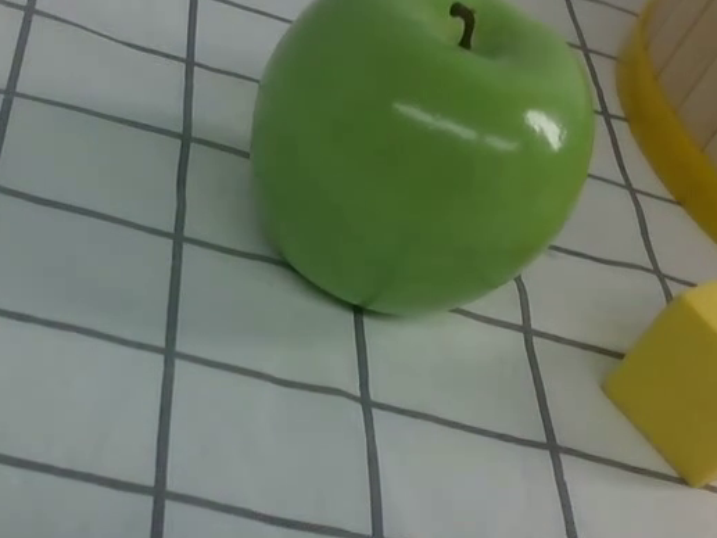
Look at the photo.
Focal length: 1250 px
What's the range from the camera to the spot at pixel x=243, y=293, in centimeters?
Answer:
around 29.9cm
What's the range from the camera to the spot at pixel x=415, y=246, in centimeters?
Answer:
around 28.4cm
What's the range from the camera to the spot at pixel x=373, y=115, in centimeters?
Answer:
around 27.3cm
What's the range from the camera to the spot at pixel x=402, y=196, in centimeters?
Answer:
around 27.7cm
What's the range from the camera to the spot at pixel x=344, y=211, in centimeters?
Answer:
around 28.3cm
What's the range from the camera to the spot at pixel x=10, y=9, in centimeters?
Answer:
around 34.8cm
